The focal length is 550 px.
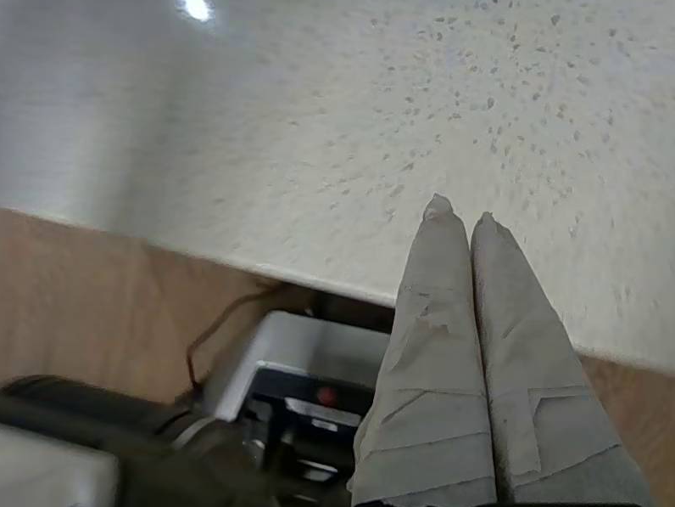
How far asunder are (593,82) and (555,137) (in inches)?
1.03

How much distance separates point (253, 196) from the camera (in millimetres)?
283

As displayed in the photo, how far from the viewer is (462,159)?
24.4 cm

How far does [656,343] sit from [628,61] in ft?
0.385

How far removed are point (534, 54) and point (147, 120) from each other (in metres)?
0.196

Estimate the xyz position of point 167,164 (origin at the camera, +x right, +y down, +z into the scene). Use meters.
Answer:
(-0.085, -0.045, 0.301)

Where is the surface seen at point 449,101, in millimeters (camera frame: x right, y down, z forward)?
(51, -68, 245)

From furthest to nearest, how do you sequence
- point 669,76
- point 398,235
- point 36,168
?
point 36,168 → point 398,235 → point 669,76

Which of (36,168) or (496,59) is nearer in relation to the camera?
(496,59)

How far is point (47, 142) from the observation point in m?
0.327

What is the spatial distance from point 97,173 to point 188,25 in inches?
3.63

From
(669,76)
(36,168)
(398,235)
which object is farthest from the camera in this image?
(36,168)

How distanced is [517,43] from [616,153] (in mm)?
64

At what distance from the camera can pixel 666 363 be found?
0.214 m

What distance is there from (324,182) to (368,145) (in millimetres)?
27

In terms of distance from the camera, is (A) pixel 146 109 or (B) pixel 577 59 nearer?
(B) pixel 577 59

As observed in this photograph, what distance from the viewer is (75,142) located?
1.055 ft

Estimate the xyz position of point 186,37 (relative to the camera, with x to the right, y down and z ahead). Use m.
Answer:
(-0.073, -0.107, 0.294)

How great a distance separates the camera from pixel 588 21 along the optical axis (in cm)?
21.9

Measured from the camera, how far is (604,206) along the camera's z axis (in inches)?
8.65

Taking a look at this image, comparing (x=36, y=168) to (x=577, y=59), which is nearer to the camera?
(x=577, y=59)

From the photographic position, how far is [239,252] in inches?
11.31

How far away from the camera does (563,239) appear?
0.227m
